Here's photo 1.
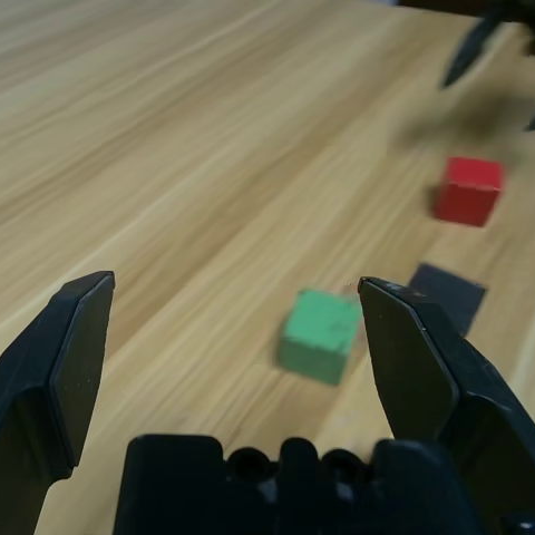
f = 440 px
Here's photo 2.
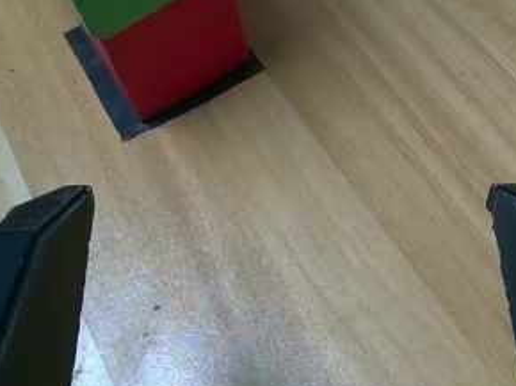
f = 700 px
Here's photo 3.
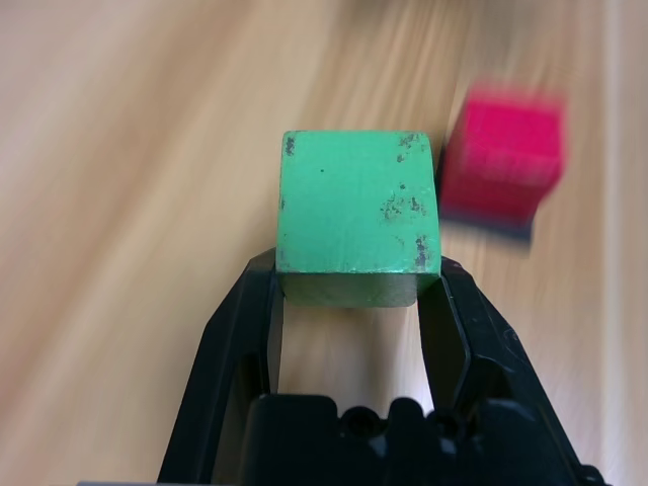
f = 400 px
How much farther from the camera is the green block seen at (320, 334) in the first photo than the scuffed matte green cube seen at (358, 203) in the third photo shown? 15.6 centimeters
